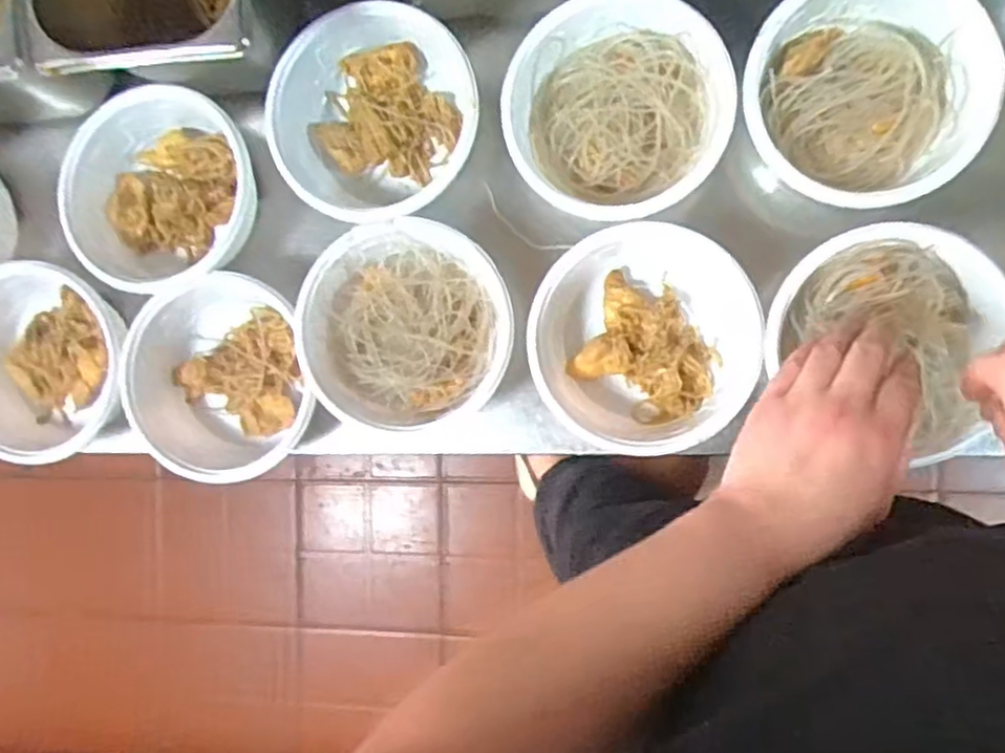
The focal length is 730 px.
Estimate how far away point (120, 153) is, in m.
0.58
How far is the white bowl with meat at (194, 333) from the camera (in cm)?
64.1
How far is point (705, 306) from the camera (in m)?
0.55
